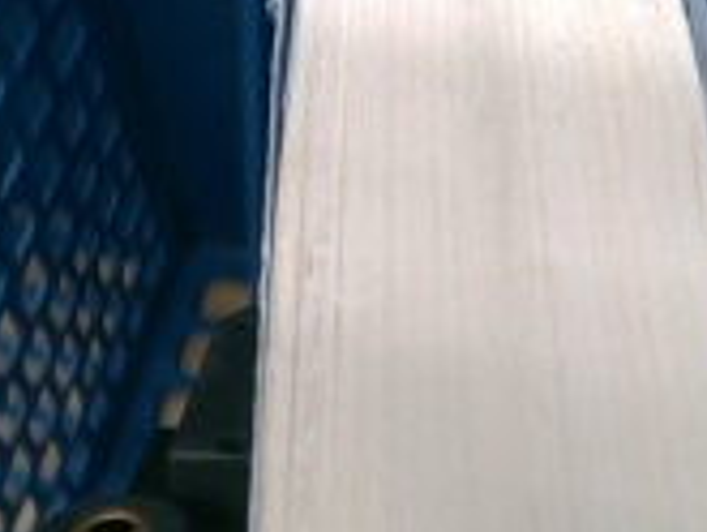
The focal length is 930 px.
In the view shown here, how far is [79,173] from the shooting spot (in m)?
0.264

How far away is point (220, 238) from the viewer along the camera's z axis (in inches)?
13.91

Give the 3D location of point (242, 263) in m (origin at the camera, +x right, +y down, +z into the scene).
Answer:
(-0.042, -0.001, 0.356)

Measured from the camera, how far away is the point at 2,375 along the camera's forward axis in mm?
235

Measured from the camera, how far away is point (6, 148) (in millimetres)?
222

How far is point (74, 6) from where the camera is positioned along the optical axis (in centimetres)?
24.1

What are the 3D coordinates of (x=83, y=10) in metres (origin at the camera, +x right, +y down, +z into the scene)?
(-0.070, -0.066, 0.245)

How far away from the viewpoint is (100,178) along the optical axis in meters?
0.273

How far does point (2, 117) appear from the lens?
0.713ft

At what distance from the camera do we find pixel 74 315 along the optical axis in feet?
0.889

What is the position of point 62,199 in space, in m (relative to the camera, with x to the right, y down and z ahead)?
(-0.078, -0.018, 0.252)

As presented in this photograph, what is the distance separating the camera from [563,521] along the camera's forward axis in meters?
0.067
